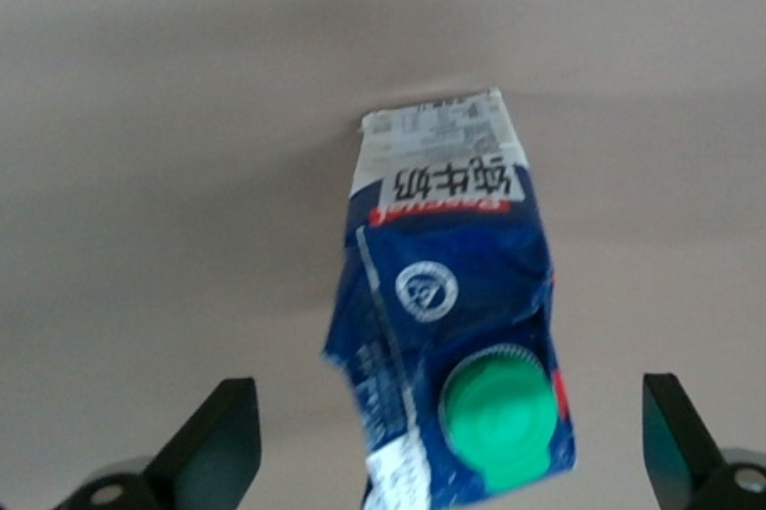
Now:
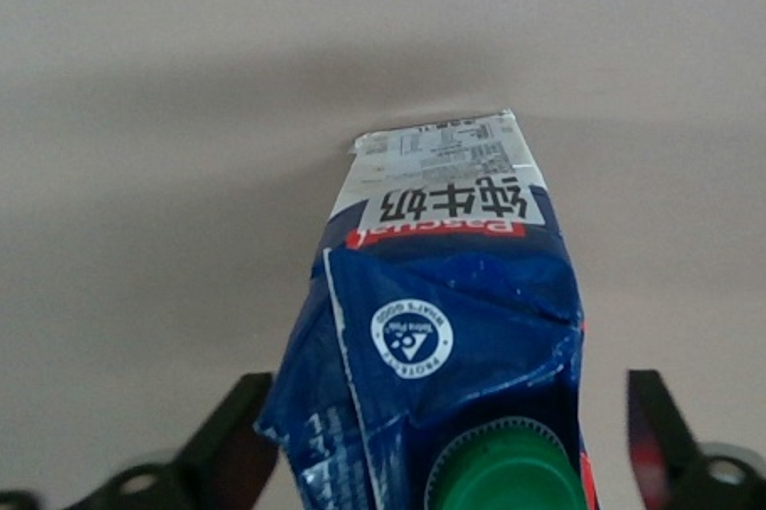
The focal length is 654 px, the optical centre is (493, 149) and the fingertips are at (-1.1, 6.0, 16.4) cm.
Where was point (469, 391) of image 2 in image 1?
[470, 329]
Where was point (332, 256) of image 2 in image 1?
[365, 234]
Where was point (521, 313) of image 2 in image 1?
[506, 271]
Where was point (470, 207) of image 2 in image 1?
[466, 187]
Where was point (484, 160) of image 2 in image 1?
[475, 139]
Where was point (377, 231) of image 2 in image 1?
[394, 210]
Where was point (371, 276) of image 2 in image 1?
[393, 247]
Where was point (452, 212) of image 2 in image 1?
[451, 192]
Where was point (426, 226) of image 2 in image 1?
[432, 205]
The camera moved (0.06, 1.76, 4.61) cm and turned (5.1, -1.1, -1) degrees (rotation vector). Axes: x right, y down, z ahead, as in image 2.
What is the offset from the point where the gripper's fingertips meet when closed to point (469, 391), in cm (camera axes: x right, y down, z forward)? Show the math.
Match in image 1: (470, 329)
Lens distortion: small
With the camera's turn undone = (470, 329) rotated by (-5.1, 1.1, 1) degrees = (478, 393)
Parallax in x = 478 − 469 = 9 px, too small to triangulate
Depth by eye ≈ 13.0 cm
Right of the camera = (x − centre x) × depth ÷ focal length = (469 − 493) × 13.0 ÷ 654 = -0.5 cm
Down from the camera = (y − centre y) × depth ÷ focal length = (391 − 149) × 13.0 ÷ 654 = 4.8 cm
From the fingertips = (right, down, depth) − fingertips = (-0.5, 4.8, 13.0) − (-1.1, 6.0, 16.4) = (0.6, -1.2, -3.4) cm
Would closing now pinch that exact spot? maybe
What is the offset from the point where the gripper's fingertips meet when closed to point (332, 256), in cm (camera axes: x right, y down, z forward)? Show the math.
Match in image 1: (365, 234)
Lens distortion: small
With the camera's turn undone = (365, 234) rotated by (-5.1, 1.1, 1) degrees = (374, 291)
Parallax in x = 374 − 332 = 42 px
Pixels from centre = 374 − 493 = -119 px
Depth = (focal length × move right − pixels from centre × move ahead) ÷ parallax = (654 × 0.06 − (-119) × 4.61) ÷ 42 = (39.24 − (-548.59)) ÷ 42 = 587.83 ÷ 42 = 14.0 cm
Right of the camera = (x − centre x) × depth ÷ focal length = (332 − 493) × 14.0 ÷ 654 = -3.4 cm
Down from the camera = (y − centre y) × depth ÷ focal length = (256 − 149) × 14.0 ÷ 654 = 2.3 cm
From the fingertips = (right, down, depth) − fingertips = (-3.4, 2.3, 14.0) − (-1.1, 6.0, 16.4) = (-2.3, -3.7, -2.4) cm
Would closing now pinch that exact spot? no
